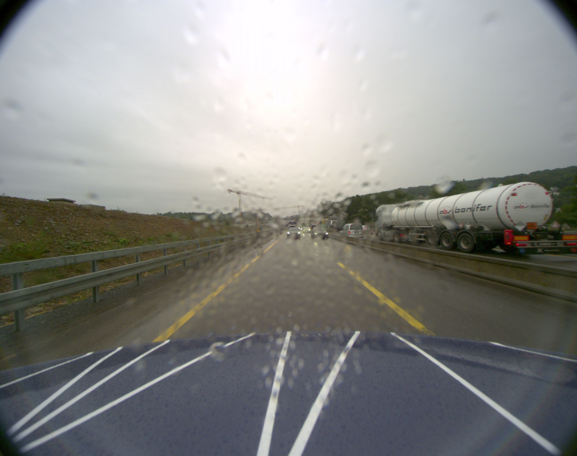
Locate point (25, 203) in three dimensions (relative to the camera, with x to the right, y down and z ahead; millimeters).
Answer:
(-14397, -1478, 11066)

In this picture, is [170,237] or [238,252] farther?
[170,237]

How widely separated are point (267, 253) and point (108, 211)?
1386cm

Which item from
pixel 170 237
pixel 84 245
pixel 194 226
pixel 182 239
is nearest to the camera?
pixel 84 245

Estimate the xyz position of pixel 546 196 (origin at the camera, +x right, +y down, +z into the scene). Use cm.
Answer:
(1010, -131, 796)

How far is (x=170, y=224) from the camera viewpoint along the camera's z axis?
70.2 feet

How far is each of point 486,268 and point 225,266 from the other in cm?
900

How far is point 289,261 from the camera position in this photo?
10060mm

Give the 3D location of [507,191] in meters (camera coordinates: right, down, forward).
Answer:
(9.64, -1.70, 8.95)

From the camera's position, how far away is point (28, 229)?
371 inches

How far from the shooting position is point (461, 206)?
1108cm

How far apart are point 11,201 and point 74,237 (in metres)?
3.39

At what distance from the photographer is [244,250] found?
611 inches

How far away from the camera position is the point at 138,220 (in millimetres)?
17447

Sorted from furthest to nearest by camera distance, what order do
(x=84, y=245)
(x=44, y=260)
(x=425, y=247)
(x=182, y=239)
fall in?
1. (x=182, y=239)
2. (x=425, y=247)
3. (x=84, y=245)
4. (x=44, y=260)

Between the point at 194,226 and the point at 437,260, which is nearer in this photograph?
the point at 437,260

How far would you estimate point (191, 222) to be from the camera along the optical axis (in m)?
26.7

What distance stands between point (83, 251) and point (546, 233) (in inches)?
822

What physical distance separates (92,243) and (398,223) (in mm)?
21720

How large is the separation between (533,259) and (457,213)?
3.64 metres

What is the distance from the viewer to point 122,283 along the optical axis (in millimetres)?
5032

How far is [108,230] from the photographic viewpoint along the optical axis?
13.4 metres

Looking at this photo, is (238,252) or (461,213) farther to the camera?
(238,252)
